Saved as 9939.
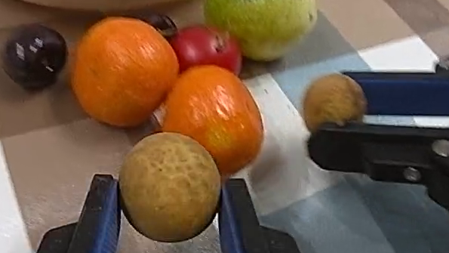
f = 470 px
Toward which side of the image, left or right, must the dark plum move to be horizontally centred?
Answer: right
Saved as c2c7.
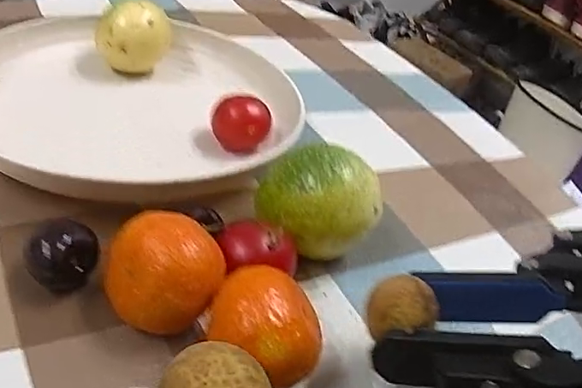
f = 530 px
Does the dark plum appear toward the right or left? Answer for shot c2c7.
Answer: left
